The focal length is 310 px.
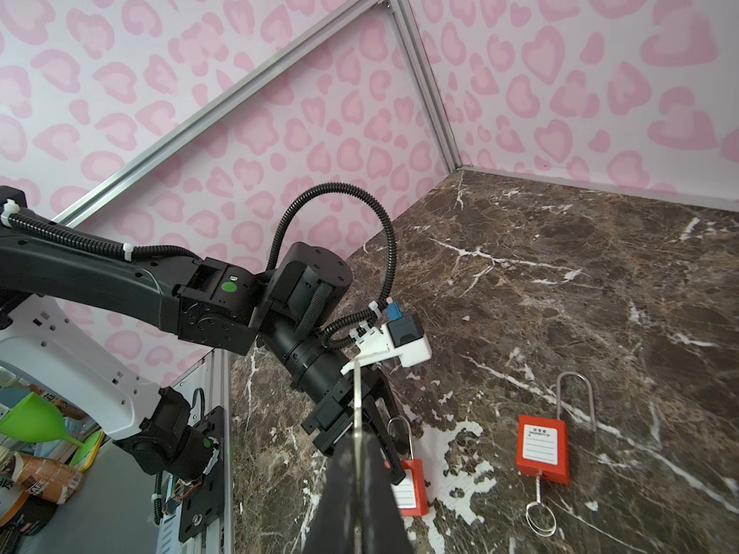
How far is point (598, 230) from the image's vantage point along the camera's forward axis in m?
0.45

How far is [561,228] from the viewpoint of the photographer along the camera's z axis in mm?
486

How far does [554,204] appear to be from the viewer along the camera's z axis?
0.53 m

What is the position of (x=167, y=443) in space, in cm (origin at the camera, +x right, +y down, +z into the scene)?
(-27.9, 21.5, 41.2)

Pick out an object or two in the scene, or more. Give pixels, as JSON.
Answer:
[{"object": "key", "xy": [358, 407]}]

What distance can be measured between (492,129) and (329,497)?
741 mm

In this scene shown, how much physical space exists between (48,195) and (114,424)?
0.45 metres

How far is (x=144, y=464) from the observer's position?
16.20 inches

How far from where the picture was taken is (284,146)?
0.68 meters

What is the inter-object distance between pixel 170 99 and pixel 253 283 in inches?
18.49

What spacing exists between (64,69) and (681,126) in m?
0.92

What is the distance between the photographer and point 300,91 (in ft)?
2.15

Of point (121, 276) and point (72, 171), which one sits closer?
point (121, 276)

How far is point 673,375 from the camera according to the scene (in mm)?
297

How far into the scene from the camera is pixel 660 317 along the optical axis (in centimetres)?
33.5

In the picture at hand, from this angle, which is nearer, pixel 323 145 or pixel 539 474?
pixel 539 474

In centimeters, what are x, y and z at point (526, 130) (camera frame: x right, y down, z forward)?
(29.3, -25.8, 59.9)

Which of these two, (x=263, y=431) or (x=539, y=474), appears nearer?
(x=539, y=474)
